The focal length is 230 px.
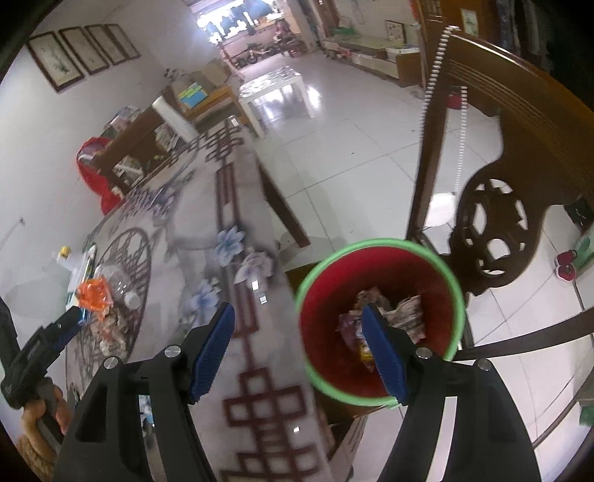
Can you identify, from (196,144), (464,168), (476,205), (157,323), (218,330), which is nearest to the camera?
(218,330)

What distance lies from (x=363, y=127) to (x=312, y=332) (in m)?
1.648

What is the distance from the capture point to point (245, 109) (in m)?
1.612

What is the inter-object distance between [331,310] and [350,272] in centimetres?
10.2

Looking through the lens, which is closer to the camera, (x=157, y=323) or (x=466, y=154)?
(x=157, y=323)

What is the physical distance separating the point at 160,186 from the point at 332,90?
7.421 ft

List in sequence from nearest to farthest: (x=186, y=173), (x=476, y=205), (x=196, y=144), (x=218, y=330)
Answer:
1. (x=218, y=330)
2. (x=476, y=205)
3. (x=186, y=173)
4. (x=196, y=144)

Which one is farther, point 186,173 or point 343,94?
point 343,94

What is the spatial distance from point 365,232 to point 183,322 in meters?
0.969

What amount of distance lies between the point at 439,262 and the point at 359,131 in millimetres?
1543

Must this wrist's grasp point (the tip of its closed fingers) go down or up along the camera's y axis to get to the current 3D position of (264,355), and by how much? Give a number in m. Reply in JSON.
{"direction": "down", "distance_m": 0.080}

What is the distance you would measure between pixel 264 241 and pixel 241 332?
0.130 metres

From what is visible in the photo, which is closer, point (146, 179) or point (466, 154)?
point (146, 179)

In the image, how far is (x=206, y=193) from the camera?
1.383ft

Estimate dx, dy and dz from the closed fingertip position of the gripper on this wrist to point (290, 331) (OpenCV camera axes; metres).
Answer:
(-0.009, 0.059, 0.126)

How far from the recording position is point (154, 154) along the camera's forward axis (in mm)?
648

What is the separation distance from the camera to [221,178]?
16.77 inches

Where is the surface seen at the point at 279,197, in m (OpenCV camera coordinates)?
(-0.071, -0.204, 0.869)

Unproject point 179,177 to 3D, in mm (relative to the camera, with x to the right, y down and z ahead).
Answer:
(-308, -188, 517)

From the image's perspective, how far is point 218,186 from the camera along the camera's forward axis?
1.369 ft

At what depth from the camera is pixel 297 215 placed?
1.297m

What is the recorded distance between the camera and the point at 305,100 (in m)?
1.655

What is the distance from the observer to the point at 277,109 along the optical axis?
213.9 centimetres

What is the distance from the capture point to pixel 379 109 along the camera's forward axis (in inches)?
62.02

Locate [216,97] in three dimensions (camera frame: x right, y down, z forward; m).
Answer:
(-0.685, -1.289, 1.521)

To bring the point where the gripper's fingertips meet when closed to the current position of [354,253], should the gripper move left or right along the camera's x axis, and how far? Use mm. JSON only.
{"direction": "right", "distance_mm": 88}

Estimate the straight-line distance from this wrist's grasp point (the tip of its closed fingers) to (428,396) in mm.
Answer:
88
